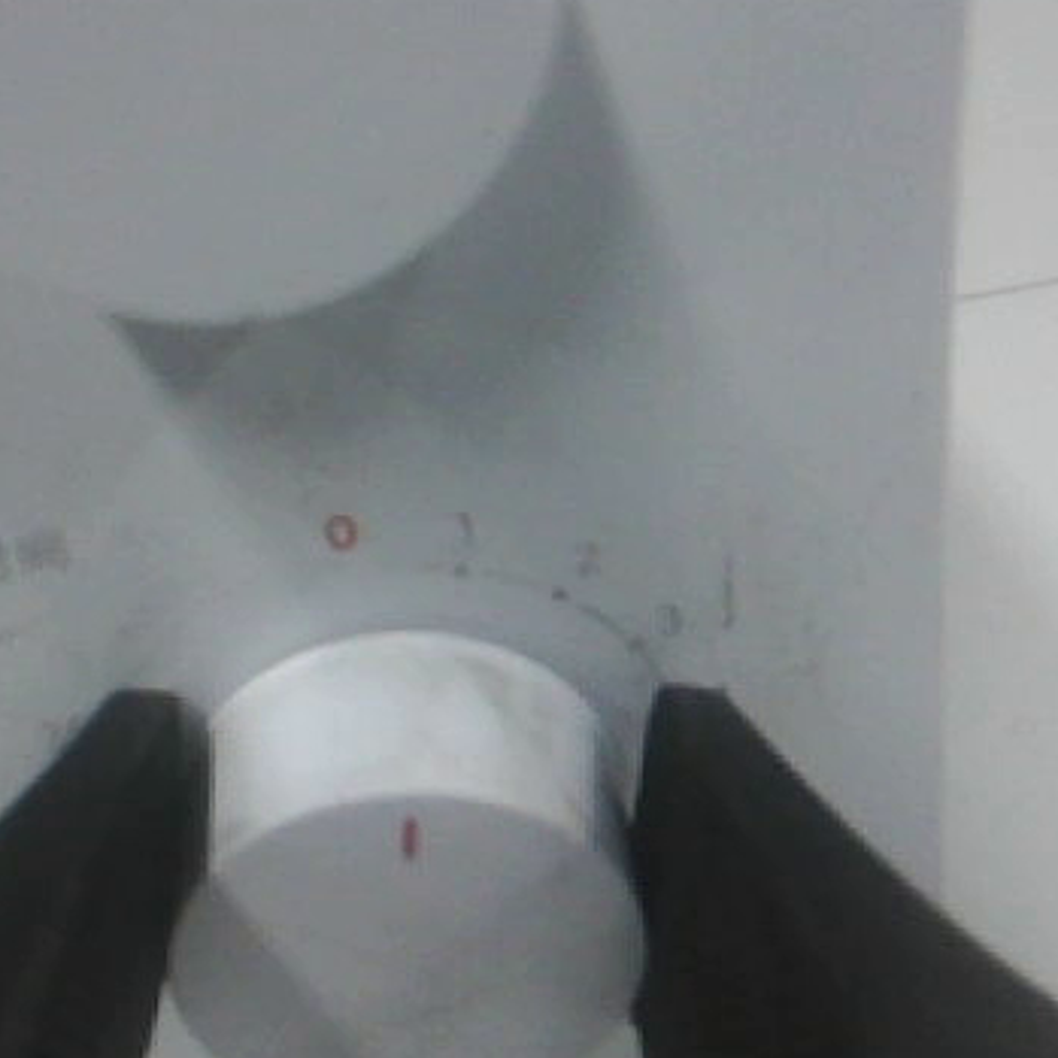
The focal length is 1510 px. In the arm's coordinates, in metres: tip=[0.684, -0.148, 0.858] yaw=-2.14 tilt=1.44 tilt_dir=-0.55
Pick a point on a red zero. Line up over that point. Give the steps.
Red zero: at (338, 535)
Where the gripper would land: (410, 803)
Error right in the picture ~ -0.001 m
Error up in the picture ~ 0.002 m
Picture right, in the arm's axes = (cos(yaw), sin(yaw)) = (cos(-2.14), sin(-2.14)) = (-0.539, -0.842)
Picture up, in the arm's axes = (-sin(yaw), cos(yaw)) = (0.842, -0.539)
Move = error right * picture right + error up * picture up = -0.001 * (-0.539, -0.842) + 0.002 * (0.842, -0.539) = (0.002, 0.000) m
New position = tip + move = (0.684, -0.148) + (0.002, 0.000) = (0.686, -0.148) m
Length of the move = sqrt(0.002**2 + 0.000**2) = 0.002 m
Lined up before the move (within 0.02 m)? 0.002 < 0.02, so yes
